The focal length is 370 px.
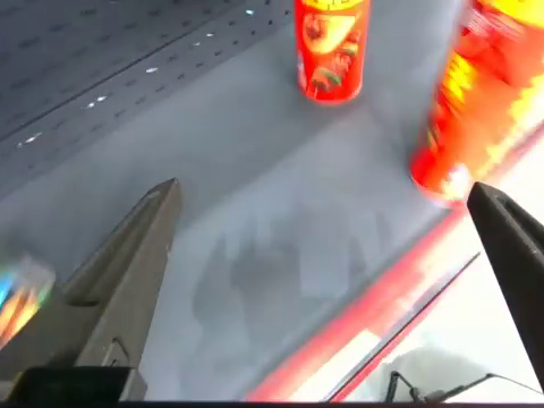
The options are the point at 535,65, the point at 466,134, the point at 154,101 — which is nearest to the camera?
the point at 535,65

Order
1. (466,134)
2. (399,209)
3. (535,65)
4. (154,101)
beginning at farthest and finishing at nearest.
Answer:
(154,101) > (399,209) > (466,134) > (535,65)

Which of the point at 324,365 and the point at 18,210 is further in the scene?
the point at 18,210

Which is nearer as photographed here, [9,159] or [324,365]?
[324,365]

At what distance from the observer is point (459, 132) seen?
25.1 cm

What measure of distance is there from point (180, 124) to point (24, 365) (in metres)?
0.362

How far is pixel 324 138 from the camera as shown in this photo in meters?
0.370

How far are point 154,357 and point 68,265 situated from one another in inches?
4.81

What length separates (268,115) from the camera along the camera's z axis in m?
0.398

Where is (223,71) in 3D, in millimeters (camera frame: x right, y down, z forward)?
(-54, -155, 442)

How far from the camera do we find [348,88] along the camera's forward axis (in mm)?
371

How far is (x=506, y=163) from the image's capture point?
318 millimetres

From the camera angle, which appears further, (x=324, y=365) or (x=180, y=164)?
(x=180, y=164)

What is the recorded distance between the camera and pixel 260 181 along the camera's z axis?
356 millimetres

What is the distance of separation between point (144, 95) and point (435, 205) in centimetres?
32.3

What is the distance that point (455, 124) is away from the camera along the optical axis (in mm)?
249

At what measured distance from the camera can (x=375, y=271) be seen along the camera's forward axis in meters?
0.291

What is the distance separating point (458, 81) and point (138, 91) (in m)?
0.319

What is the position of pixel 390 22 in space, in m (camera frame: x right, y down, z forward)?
(0.146, -0.222, 0.443)

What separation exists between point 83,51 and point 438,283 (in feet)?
1.237

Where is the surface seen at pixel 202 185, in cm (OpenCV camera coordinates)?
(-6.6, -1.8, 36.4)

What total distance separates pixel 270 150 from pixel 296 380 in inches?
8.39

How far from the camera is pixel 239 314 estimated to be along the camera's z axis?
0.962 ft
